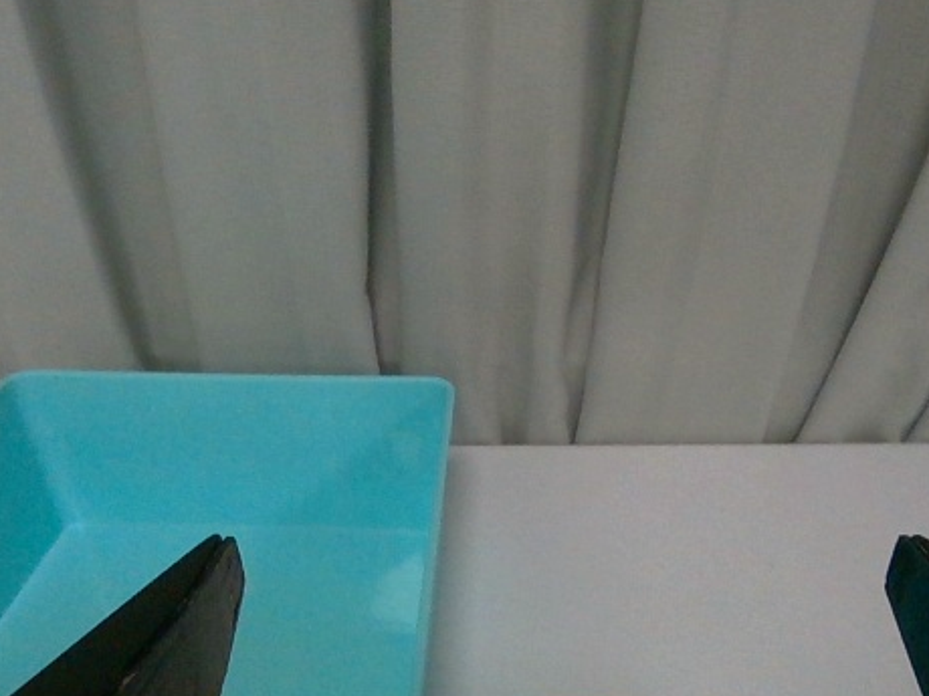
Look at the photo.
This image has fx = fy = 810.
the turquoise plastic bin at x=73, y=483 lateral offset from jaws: 24 centimetres to the left
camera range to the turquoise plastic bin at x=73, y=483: 46 centimetres
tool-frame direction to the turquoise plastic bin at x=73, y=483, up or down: down
